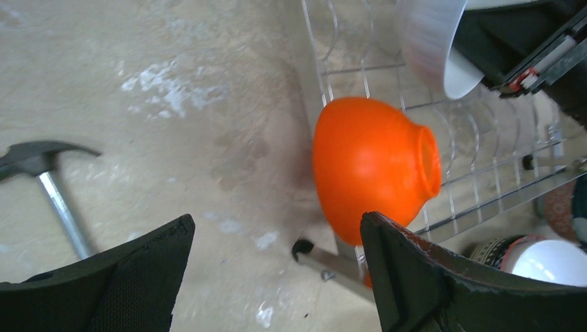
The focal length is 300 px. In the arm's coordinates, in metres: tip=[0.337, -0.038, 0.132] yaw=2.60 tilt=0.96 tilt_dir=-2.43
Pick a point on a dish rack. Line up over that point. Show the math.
Dish rack: pixel (510, 148)
Where the gripper would land: (230, 205)
Offset right in the image ≈ 0.395 m
Offset up in the image ≈ 0.073 m
Image right, in the arm's axes = (cos(yaw), sin(yaw)) = (cos(2.60), sin(2.60)) = (-0.857, 0.516)
Image up, in the arm's axes = (-sin(yaw), cos(yaw)) = (-0.516, -0.857)
Move = offset right × image right + offset up × image up = 0.395 × (-0.857, 0.516) + 0.073 × (-0.516, -0.857) = (-0.376, 0.141) m
Target = tip + move = (0.337, -0.038) + (-0.376, 0.141) = (-0.039, 0.103) m
Length of the move = √((-0.376)² + 0.141²) = 0.402 m
Lined up to begin with (within 0.02 m)? 0.402 ≥ 0.02, so no
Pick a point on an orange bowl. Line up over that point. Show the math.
Orange bowl: pixel (376, 159)
Where the gripper would land: (230, 205)
Offset right in the image ≈ 0.060 m
Offset up in the image ≈ 0.032 m
Image right, in the arm's axes = (cos(yaw), sin(yaw)) = (cos(2.60), sin(2.60)) = (-0.857, 0.516)
Image up, in the arm's axes = (-sin(yaw), cos(yaw)) = (-0.516, -0.857)
Move = offset right × image right + offset up × image up = 0.060 × (-0.857, 0.516) + 0.032 × (-0.516, -0.857) = (-0.068, 0.004) m
Target = tip + move = (0.337, -0.038) + (-0.068, 0.004) = (0.269, -0.034) m
Length of the move = √((-0.068)² + 0.004²) = 0.068 m
Lined up to begin with (within 0.02 m)? 0.068 ≥ 0.02, so no
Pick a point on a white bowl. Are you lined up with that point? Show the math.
White bowl: pixel (426, 17)
Where the gripper would land: (230, 205)
Offset right in the image ≈ 0.092 m
Offset up in the image ≈ 0.122 m
Image right, in the arm's axes = (cos(yaw), sin(yaw)) = (cos(2.60), sin(2.60)) = (-0.857, 0.516)
Image up, in the arm's axes = (-sin(yaw), cos(yaw)) = (-0.516, -0.857)
Move = offset right × image right + offset up × image up = 0.092 × (-0.857, 0.516) + 0.122 × (-0.516, -0.857) = (-0.142, -0.057) m
Target = tip + move = (0.337, -0.038) + (-0.142, -0.057) = (0.195, -0.095) m
Length of the move = √((-0.142)² + (-0.057)²) = 0.153 m
Lined up (within 0.02 m)? 0.153 ≥ 0.02, so no
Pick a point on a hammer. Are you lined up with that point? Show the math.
Hammer: pixel (29, 159)
Where the gripper would land: (230, 205)
Offset right in the image ≈ -0.133 m
Offset up in the image ≈ 0.032 m
Image right, in the arm's axes = (cos(yaw), sin(yaw)) = (cos(2.60), sin(2.60)) = (-0.857, 0.516)
Image up, in the arm's axes = (-sin(yaw), cos(yaw)) = (-0.516, -0.857)
Move = offset right × image right + offset up × image up = -0.133 × (-0.857, 0.516) + 0.032 × (-0.516, -0.857) = (0.097, -0.096) m
Target = tip + move = (0.337, -0.038) + (0.097, -0.096) = (0.434, -0.134) m
Length of the move = √(0.097² + (-0.096)²) = 0.136 m
Lined up (within 0.02 m)? 0.136 ≥ 0.02, so no
